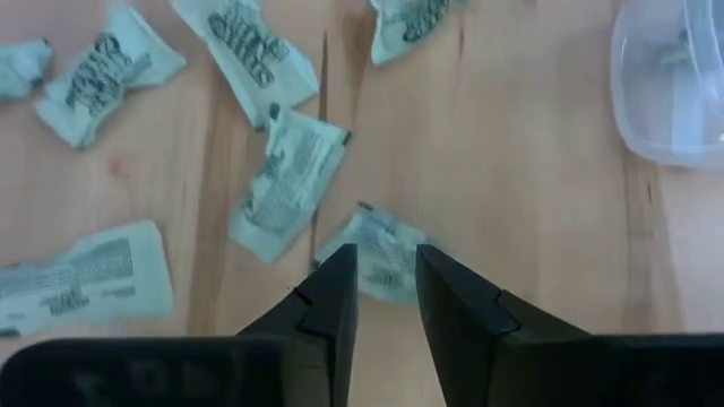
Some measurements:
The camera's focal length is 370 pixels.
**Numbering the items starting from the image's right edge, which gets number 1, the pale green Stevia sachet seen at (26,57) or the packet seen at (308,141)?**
The packet

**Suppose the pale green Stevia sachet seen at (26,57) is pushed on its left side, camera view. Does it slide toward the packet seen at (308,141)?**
Yes

